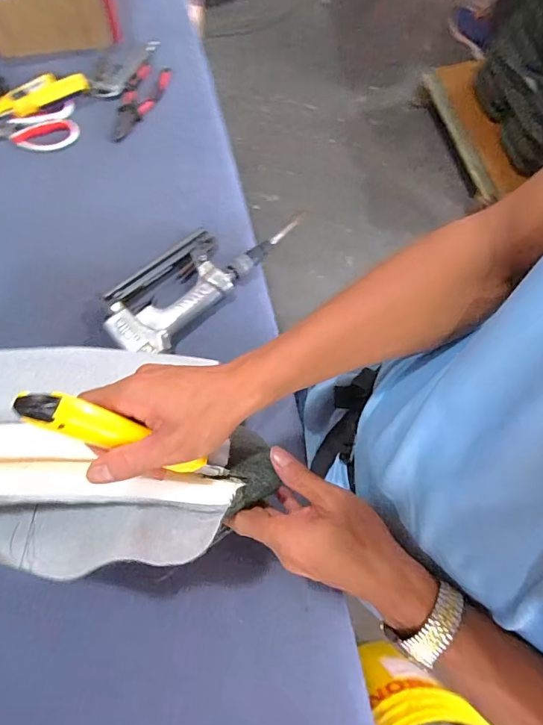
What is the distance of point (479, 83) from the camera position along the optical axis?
1338 millimetres

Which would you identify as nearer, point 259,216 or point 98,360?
point 98,360

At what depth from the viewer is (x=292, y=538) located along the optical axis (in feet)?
1.08

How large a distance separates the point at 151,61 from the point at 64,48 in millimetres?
143

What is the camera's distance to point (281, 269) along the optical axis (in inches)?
53.17

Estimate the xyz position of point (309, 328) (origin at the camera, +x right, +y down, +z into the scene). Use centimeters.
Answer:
(2.6, -2.7, 31.8)

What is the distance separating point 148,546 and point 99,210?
46.3 centimetres

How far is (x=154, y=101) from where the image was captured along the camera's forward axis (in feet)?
2.01

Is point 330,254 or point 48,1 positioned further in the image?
point 330,254

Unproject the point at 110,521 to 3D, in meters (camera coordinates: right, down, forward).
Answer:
(-0.134, 0.128, 0.347)

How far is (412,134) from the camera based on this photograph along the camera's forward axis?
1.49 metres

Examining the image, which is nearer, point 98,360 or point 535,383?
point 535,383

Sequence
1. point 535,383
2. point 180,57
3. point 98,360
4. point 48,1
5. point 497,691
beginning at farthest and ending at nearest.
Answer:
1. point 180,57
2. point 48,1
3. point 98,360
4. point 497,691
5. point 535,383

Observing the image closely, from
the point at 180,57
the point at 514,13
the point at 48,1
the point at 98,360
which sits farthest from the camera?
the point at 514,13

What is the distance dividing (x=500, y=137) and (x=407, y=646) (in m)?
1.60

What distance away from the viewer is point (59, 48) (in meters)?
0.60

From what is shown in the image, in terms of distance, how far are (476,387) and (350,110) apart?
1570mm

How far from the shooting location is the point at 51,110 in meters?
0.59

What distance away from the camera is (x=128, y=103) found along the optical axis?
603 millimetres

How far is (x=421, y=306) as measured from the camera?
328 mm

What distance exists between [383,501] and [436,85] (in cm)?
157.4

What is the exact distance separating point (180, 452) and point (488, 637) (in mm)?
233

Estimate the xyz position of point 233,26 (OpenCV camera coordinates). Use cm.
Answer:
(-16.0, -140.8, 161.3)
